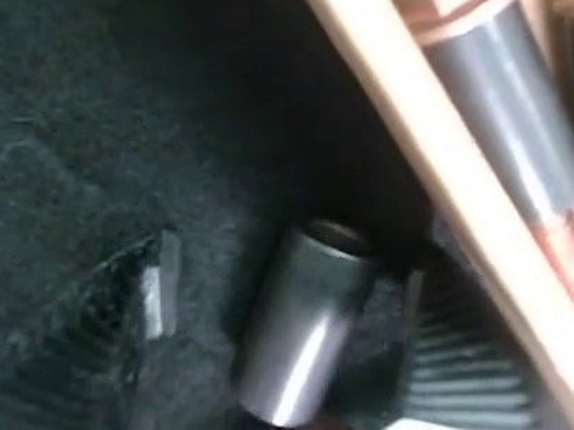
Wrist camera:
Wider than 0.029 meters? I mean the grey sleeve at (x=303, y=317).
no
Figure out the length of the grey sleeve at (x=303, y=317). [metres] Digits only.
0.04
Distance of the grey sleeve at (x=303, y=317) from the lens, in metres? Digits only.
0.11
